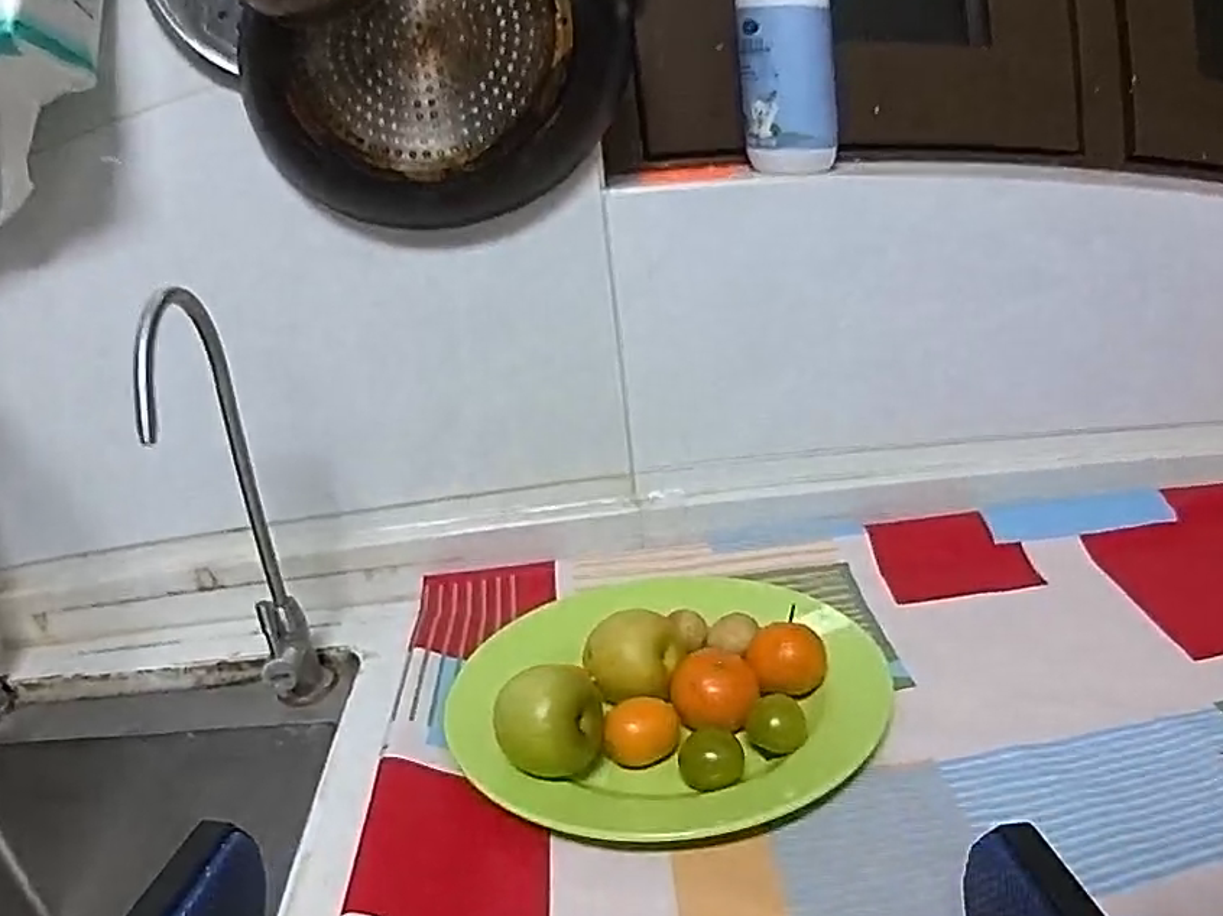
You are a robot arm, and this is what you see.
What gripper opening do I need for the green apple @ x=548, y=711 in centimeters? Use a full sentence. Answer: Width-wise, the green apple @ x=548, y=711 comes in at 4.8 centimetres.
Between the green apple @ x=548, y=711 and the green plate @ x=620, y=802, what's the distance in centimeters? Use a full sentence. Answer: Measured in 3D, the distance from the green apple @ x=548, y=711 to the green plate @ x=620, y=802 is 5.0 centimetres.
